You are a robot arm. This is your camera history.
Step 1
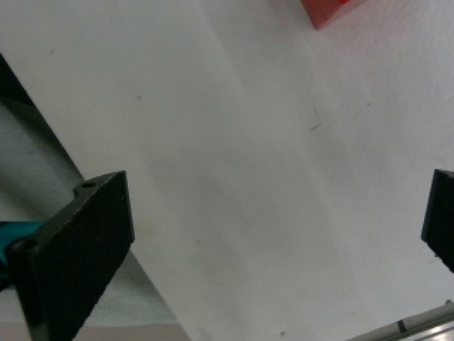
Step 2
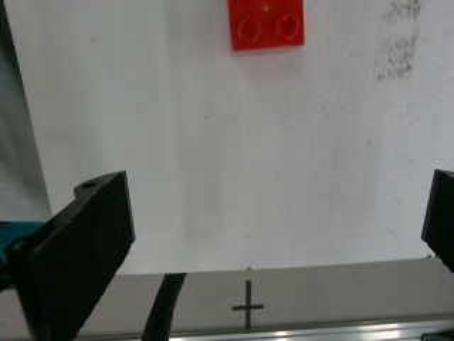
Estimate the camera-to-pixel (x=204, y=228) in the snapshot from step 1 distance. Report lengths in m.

0.139 m.

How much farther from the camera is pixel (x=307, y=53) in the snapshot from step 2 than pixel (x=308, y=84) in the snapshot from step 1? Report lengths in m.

0.051 m.

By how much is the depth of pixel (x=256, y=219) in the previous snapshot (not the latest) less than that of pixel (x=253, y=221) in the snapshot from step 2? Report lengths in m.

0.064 m.

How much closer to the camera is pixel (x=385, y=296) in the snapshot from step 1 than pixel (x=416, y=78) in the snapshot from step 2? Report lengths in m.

0.037 m.

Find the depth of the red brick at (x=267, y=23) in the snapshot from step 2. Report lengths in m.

0.154 m.

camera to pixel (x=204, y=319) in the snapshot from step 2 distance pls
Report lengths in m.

0.920 m.

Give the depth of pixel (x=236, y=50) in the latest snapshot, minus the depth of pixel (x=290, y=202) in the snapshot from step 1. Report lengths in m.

0.024 m.

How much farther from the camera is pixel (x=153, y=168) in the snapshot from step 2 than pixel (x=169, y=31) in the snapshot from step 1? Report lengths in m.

0.068 m.

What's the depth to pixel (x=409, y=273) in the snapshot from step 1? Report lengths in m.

0.137 m.

